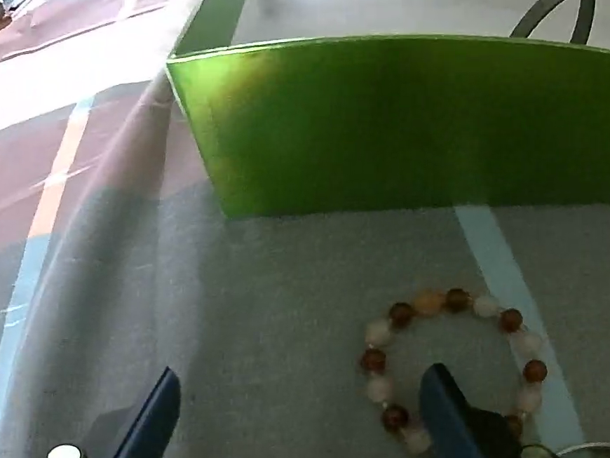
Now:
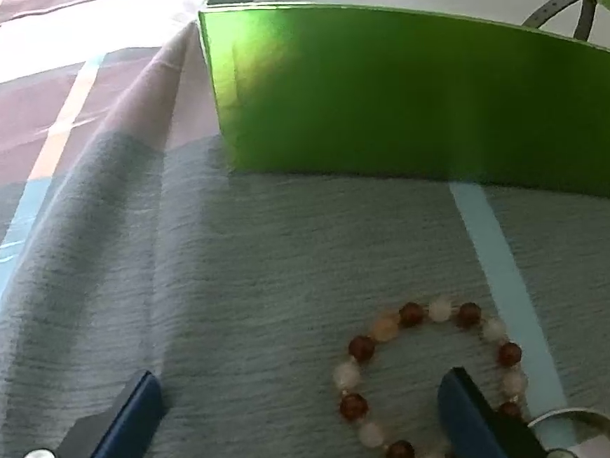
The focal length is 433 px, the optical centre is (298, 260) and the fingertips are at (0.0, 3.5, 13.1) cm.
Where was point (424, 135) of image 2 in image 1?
[419, 162]
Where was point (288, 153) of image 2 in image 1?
[280, 194]
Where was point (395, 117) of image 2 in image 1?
[385, 147]
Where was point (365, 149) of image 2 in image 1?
[359, 184]
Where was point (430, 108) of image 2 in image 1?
[421, 134]
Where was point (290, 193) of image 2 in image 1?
[286, 237]
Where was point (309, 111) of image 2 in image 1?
[294, 151]
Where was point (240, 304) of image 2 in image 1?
[243, 364]
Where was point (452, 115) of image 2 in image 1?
[445, 138]
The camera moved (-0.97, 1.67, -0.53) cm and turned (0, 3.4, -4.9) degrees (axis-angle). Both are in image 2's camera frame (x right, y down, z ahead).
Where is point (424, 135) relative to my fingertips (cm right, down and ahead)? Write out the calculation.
Same point in image 1: (419, 162)
Lens distortion: too large to triangulate
Depth by eye ≈ 15.2 cm
Right of the camera ≈ 4.7 cm
Down from the camera ≈ -4.7 cm
Offset = (right, down, depth) - fingertips = (4.7, -4.7, 15.2) - (0.0, 3.5, 13.1) = (4.7, -8.2, 2.1) cm
Between the fingers? no
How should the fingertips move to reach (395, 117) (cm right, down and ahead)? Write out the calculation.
Same point in image 1: (385, 147)
Lens distortion: too large to triangulate
Depth by eye ≈ 14.6 cm
Right of the camera ≈ 3.5 cm
Down from the camera ≈ -5.1 cm
Offset = (right, down, depth) - fingertips = (3.5, -5.1, 14.6) - (0.0, 3.5, 13.1) = (3.5, -8.6, 1.5) cm
Between the fingers? no
